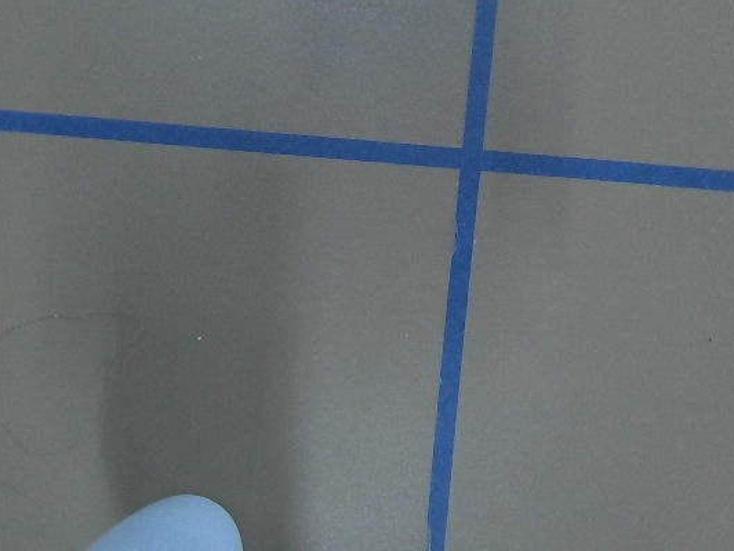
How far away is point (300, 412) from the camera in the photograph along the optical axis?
32.0cm

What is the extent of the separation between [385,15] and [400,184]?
0.081 m

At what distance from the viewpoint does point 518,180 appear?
0.316 meters

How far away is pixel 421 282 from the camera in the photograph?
318mm

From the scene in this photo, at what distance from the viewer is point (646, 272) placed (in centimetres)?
32.1

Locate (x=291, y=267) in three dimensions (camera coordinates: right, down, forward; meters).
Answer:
(-0.037, -0.004, 0.315)

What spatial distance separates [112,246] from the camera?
31.2cm

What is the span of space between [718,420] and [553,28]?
21.4 centimetres

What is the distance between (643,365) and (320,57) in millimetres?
222

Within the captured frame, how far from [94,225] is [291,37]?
0.437ft

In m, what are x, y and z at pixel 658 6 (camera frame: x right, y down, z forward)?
(0.142, -0.131, 0.314)

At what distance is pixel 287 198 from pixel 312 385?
0.310ft

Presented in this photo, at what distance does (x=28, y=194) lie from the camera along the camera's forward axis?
0.309m

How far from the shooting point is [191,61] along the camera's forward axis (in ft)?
1.010

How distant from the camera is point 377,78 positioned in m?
0.311

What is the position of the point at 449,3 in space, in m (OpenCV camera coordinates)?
(0.040, -0.131, 0.310)

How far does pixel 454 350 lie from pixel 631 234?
10.5 centimetres

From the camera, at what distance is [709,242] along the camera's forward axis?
321 mm
